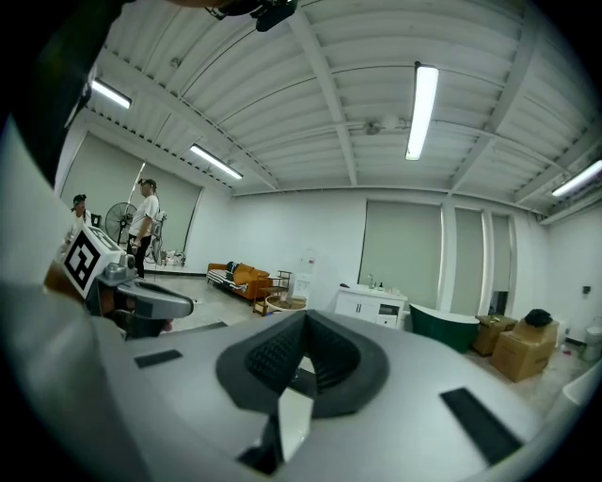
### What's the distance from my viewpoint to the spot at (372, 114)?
132 cm.

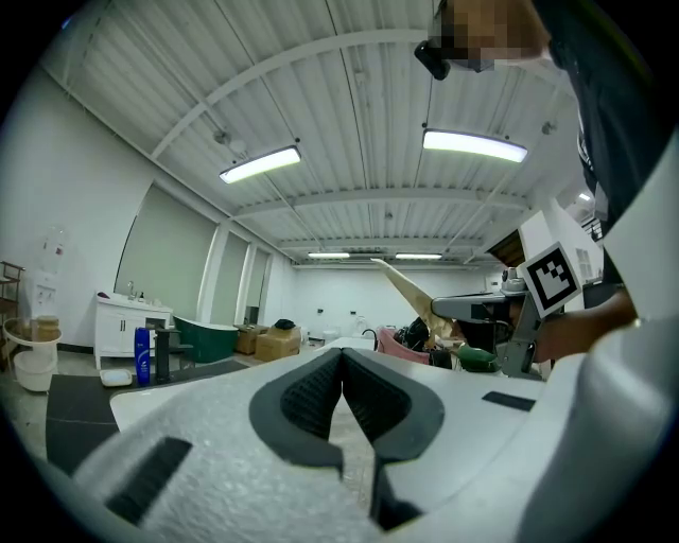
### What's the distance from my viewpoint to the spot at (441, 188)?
208 cm.

